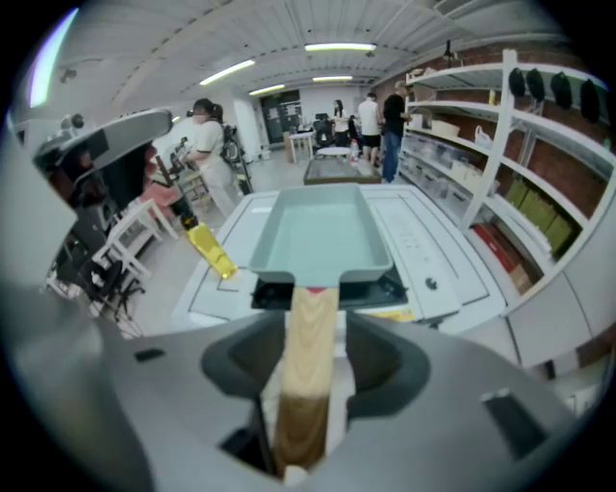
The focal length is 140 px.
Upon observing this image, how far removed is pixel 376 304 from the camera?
0.564 feet

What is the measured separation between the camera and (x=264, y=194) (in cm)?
63.6

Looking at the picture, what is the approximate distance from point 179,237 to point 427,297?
2.96 meters

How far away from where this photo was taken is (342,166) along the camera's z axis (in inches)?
48.52

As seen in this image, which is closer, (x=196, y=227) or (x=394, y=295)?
(x=394, y=295)

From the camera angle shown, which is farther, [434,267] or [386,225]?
[386,225]

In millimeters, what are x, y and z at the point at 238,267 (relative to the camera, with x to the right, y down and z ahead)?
(-186, 65, 340)

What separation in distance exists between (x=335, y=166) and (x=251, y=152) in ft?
17.38

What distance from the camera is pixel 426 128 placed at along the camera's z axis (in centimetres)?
148.5

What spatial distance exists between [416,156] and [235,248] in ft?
9.40

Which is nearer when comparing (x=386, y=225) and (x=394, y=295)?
(x=394, y=295)

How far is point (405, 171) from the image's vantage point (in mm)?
2372

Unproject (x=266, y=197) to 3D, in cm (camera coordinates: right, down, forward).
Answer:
(-20.4, -19.9, 61.5)

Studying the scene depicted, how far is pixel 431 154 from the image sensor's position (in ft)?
5.07

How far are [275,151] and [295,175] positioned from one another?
157.79 inches

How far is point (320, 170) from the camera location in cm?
121.0

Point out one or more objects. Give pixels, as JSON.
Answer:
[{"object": "black stove", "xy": [267, 292]}, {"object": "grey-green rectangular pan", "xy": [318, 235]}]

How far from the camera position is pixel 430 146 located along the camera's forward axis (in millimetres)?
1516
